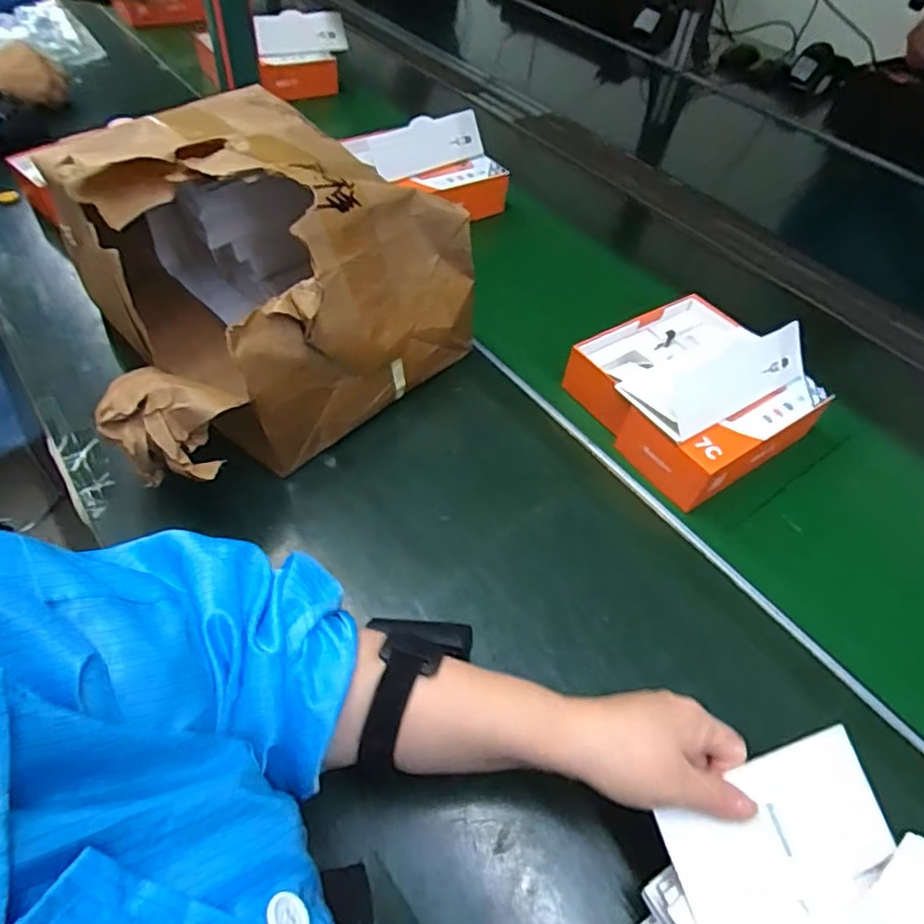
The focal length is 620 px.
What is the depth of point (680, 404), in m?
0.545
